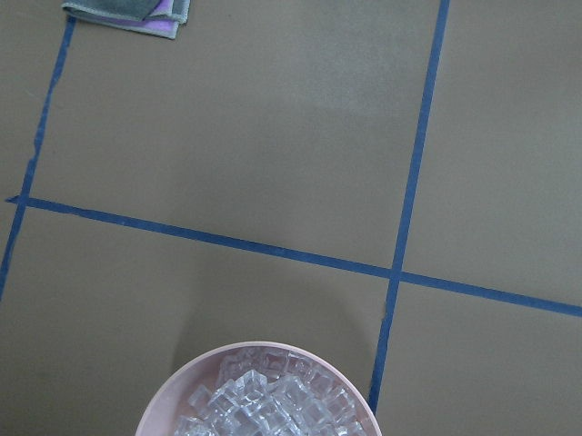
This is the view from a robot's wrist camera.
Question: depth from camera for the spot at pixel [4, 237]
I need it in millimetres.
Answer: approximately 449 mm

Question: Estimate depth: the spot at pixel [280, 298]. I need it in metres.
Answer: approximately 0.431 m

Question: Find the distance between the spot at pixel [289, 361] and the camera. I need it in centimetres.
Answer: approximately 37.8 cm

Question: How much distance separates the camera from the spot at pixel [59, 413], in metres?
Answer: approximately 0.428 m

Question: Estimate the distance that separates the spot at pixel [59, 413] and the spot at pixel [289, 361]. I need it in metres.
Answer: approximately 0.251 m

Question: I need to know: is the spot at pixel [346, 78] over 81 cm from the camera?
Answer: no

